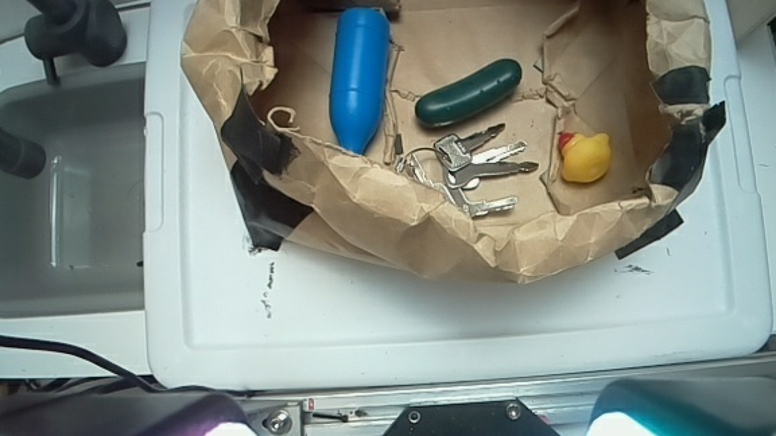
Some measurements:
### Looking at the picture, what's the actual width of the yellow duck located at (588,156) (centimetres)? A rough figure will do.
About 3 cm.

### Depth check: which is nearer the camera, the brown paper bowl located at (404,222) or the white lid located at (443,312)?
That would be the brown paper bowl.

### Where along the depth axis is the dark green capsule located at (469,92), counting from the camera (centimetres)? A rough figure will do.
Estimated at 28 cm.

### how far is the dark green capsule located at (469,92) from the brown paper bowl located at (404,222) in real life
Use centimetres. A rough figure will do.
14 cm or so.

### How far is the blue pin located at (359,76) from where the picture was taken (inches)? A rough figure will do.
Depth: 11 in.

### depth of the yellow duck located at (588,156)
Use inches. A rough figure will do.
Maybe 11 in.

